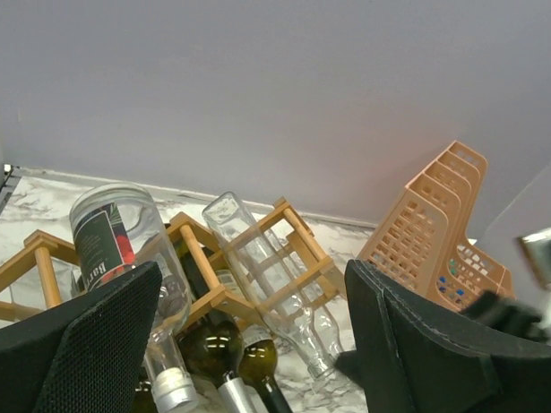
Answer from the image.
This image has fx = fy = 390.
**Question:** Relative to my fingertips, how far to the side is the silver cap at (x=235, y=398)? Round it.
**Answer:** Left by 0.03 m

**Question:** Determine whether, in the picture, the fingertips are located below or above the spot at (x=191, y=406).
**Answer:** Above

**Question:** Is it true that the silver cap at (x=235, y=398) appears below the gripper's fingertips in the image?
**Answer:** Yes

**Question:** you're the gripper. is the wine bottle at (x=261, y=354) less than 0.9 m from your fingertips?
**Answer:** Yes

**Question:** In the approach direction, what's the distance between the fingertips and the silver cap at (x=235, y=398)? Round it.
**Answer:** Approximately 0.04 m

